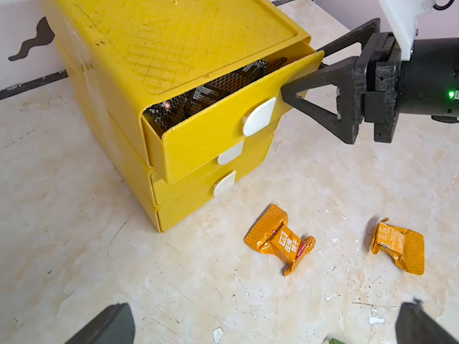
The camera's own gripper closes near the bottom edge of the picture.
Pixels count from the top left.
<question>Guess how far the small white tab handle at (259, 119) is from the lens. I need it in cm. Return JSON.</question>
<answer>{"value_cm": 27.2}</answer>
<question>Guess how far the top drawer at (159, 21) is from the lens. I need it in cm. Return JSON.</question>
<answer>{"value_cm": 25.3}</answer>
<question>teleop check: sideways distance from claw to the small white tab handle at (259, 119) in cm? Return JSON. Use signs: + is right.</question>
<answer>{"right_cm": 0.1}</answer>
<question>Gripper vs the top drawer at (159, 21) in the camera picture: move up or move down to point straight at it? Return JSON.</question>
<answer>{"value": "up"}</answer>
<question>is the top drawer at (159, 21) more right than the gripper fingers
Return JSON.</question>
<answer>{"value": false}</answer>
